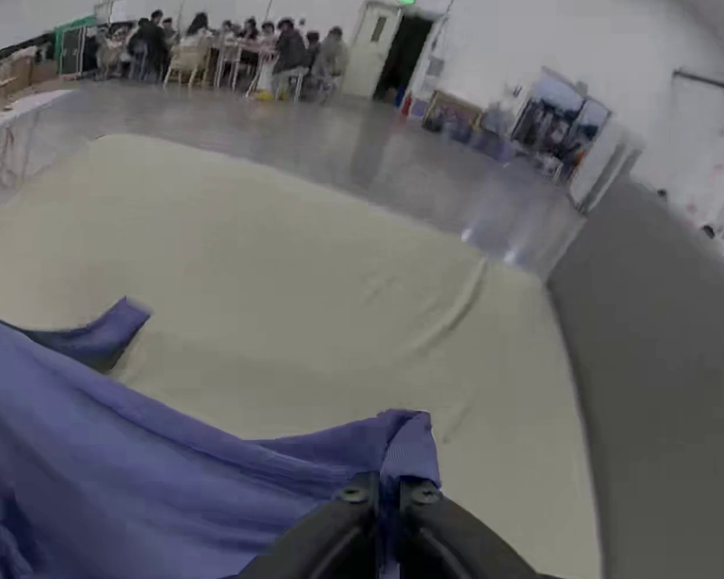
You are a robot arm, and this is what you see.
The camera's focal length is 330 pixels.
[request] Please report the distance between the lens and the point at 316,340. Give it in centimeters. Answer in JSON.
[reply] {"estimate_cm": 61.8}
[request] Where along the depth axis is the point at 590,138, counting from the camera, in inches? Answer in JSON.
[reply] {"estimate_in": 205.7}
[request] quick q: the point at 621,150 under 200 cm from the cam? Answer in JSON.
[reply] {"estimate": false}
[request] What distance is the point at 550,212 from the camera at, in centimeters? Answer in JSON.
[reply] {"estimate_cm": 422.4}
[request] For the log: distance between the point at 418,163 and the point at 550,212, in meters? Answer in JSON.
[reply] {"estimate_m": 2.181}
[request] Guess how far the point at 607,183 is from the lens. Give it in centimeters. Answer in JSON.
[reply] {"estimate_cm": 465.0}
